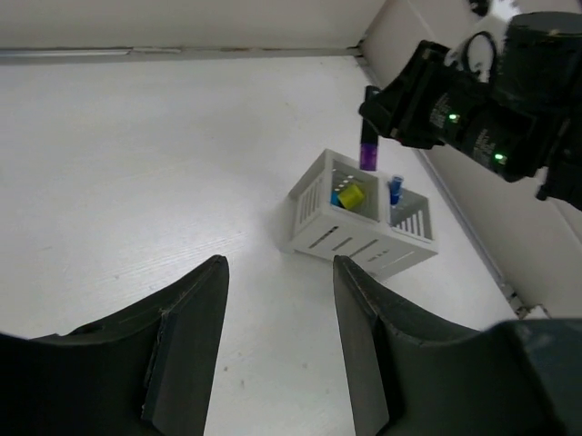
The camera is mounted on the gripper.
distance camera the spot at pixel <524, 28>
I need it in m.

0.236m.

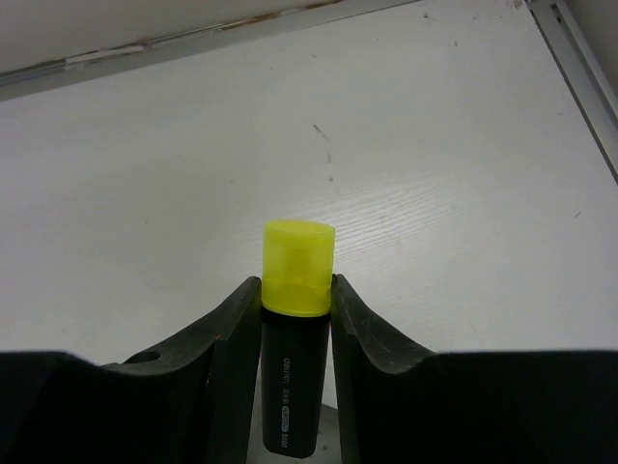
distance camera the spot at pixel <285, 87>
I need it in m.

0.381m.

